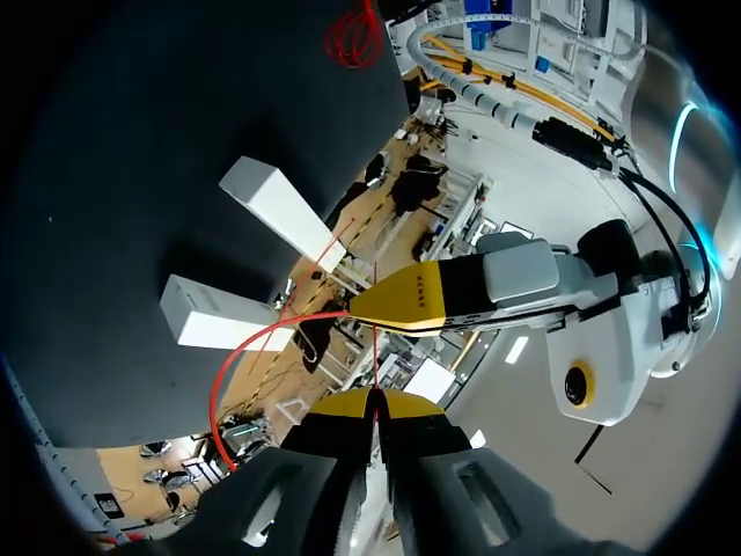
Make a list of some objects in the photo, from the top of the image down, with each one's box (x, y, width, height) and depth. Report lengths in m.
white rectangular block: [220, 156, 125, 116], 0.266 m
white desk: [421, 176, 63, 86], 2.009 m
white rectangular block: [160, 275, 133, 76], 0.271 m

